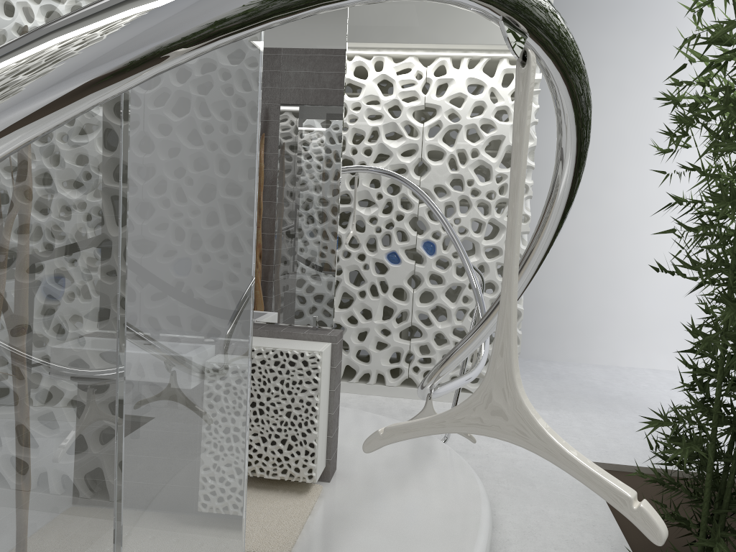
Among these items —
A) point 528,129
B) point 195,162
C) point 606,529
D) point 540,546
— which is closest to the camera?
point 528,129

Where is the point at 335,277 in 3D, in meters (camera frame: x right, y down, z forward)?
(-0.19, 0.01, 3.65)

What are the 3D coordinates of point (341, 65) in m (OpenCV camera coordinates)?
(-0.15, -1.17, 3.54)

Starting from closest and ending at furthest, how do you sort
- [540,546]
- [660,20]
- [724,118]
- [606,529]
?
[724,118] → [540,546] → [606,529] → [660,20]

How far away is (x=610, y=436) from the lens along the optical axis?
516 centimetres

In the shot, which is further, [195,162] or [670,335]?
[670,335]

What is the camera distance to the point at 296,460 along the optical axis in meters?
3.37

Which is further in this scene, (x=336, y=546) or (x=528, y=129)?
(x=336, y=546)

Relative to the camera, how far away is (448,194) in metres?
5.76

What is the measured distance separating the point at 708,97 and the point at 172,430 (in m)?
3.48

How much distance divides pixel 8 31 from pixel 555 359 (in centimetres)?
753

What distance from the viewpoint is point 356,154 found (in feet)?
19.1

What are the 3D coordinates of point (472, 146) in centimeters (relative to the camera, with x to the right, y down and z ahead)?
(93, -115, 567)

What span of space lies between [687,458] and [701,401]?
0.94ft

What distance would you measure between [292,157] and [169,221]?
2286mm

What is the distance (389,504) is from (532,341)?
196 inches

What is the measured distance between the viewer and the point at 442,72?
627cm

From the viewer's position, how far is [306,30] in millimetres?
3549

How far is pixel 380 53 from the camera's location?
566 centimetres

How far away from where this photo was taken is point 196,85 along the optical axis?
1.49 meters

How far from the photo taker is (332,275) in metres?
3.65

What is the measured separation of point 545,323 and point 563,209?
681 centimetres

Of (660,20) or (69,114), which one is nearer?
(69,114)
